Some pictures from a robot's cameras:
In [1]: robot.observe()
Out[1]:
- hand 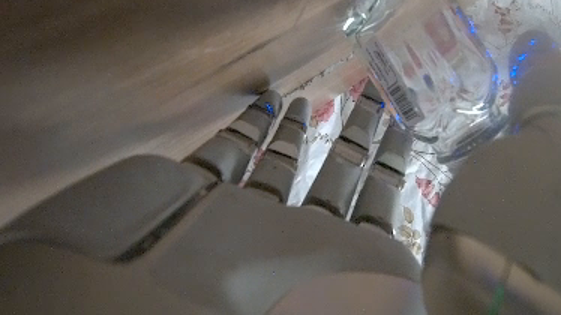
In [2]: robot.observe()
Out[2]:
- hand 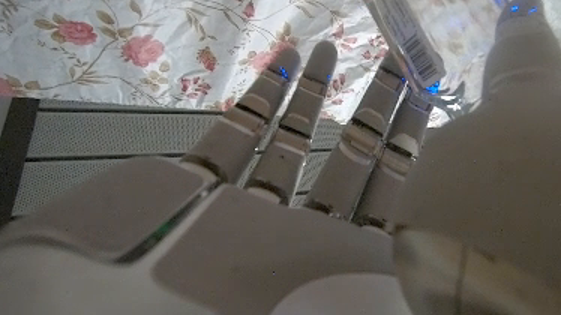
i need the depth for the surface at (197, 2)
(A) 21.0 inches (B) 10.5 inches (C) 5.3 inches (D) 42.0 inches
A
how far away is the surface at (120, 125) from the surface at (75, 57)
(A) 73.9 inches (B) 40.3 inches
B
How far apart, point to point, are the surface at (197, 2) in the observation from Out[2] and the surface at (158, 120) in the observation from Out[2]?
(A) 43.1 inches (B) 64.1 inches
A
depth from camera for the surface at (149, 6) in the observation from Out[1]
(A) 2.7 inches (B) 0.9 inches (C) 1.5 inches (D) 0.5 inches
A
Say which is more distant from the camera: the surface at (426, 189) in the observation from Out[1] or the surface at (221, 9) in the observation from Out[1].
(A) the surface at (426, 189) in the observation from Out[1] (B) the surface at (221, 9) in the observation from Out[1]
A
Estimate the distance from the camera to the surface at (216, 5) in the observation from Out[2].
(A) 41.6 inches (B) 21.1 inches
B
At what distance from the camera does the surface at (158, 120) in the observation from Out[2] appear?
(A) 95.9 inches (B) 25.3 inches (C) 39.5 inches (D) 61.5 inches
D
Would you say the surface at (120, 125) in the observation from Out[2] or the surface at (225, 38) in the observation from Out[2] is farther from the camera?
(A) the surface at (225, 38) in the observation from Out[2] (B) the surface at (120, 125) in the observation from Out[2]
B
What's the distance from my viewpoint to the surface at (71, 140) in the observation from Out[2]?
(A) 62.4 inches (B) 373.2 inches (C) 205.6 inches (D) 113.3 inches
A
